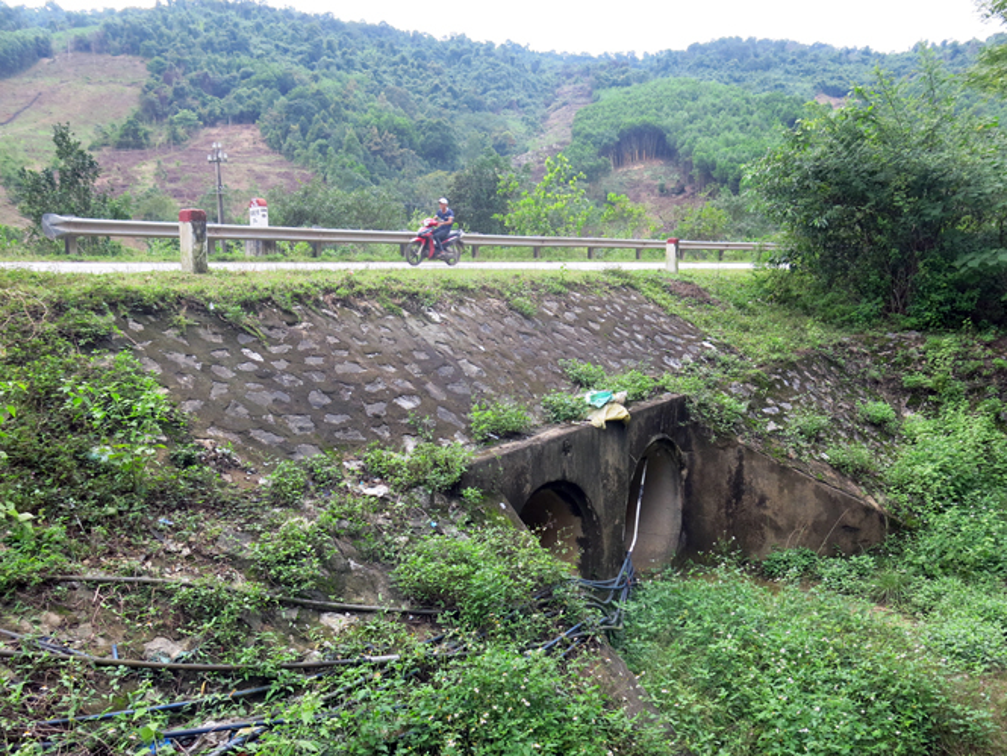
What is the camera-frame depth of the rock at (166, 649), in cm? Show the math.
Opposite edges: (143, 646), (185, 651)
True size across the line of sight: about 21.8 cm
Apparent size = sqrt((185 - 143)^2 + (651 - 646)^2) = 42 px
Focal length: about 670 px
Distance = focal length * true size / apparent size = 670 * 21.8 / 42 = 347.8 cm
